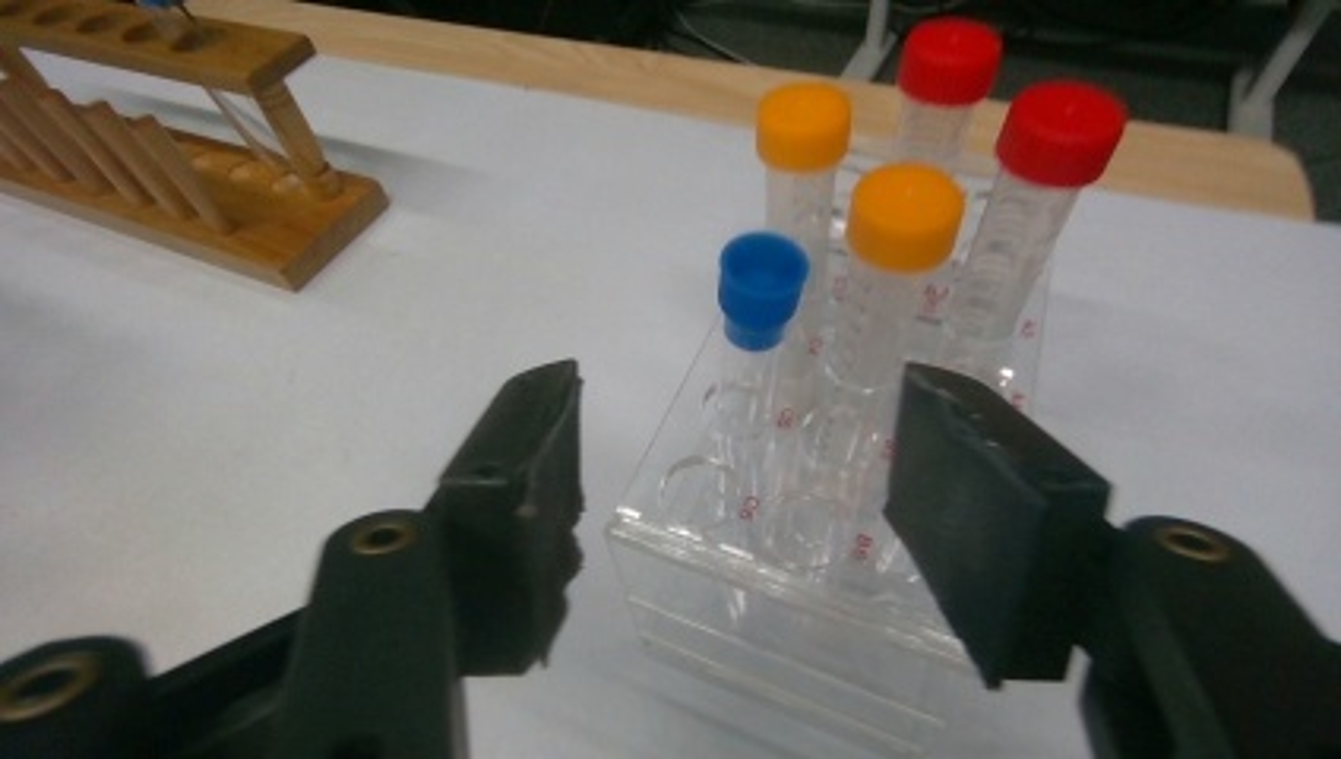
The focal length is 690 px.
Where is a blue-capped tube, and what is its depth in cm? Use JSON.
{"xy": [754, 339], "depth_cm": 14.0}
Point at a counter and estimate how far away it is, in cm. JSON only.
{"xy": [314, 412], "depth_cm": 26.5}
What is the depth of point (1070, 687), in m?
0.18
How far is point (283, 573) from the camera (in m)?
0.22
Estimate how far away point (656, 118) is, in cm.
37.4
